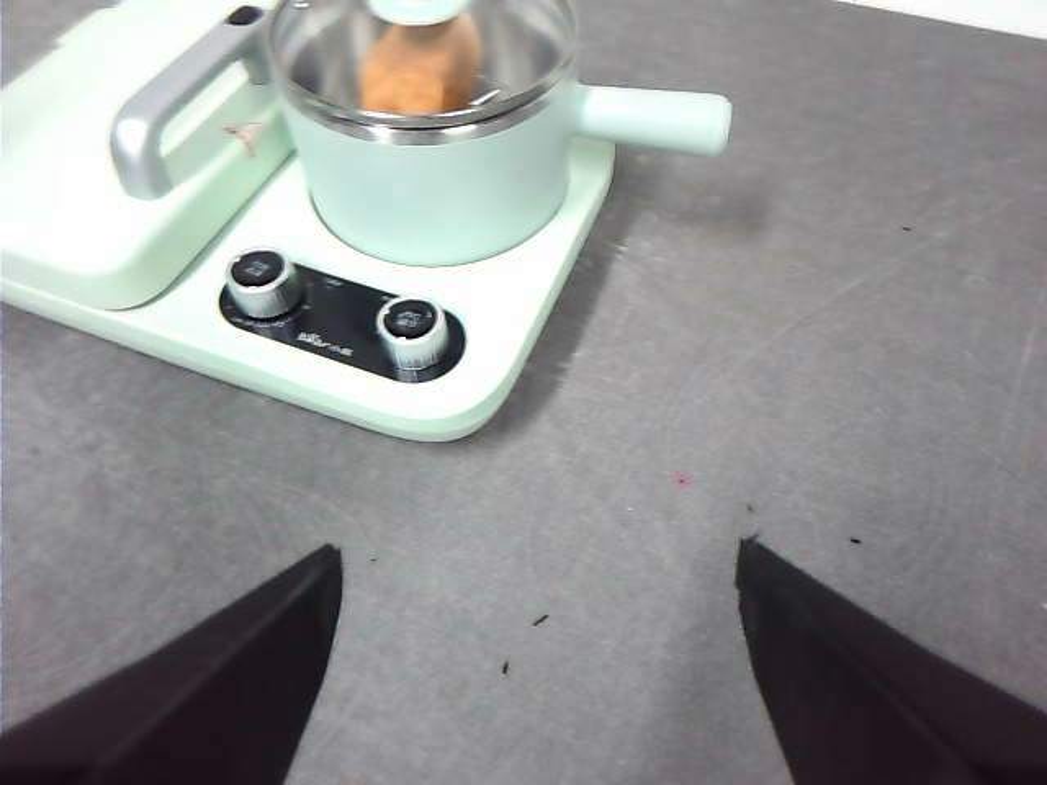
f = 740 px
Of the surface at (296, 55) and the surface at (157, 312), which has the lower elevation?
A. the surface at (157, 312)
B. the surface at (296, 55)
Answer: A.
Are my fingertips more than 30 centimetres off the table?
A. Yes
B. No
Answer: B.
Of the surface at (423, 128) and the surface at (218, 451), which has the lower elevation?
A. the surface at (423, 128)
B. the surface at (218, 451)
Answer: B.
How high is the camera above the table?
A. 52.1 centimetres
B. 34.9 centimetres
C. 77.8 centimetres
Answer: B.
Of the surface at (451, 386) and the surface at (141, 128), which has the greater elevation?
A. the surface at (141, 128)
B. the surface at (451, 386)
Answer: A.
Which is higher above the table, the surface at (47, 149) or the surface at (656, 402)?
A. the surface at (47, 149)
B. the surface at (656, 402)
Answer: A.
